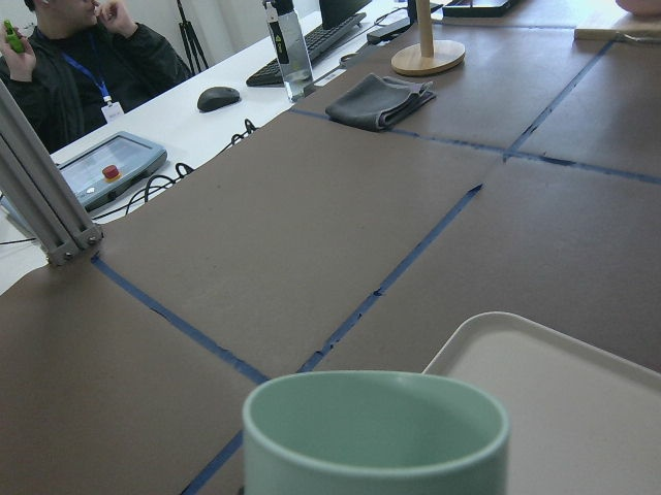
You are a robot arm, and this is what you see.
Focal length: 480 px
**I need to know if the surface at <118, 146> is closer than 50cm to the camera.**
no

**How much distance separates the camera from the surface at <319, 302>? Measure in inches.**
Looks like 17.9in.

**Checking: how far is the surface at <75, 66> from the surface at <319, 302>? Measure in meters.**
I'd say 1.423m.

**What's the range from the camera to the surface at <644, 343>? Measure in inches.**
Close to 13.8in.

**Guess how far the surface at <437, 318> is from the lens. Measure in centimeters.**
Looks like 41.0cm.

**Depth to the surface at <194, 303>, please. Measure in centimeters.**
49.2cm, roughly.

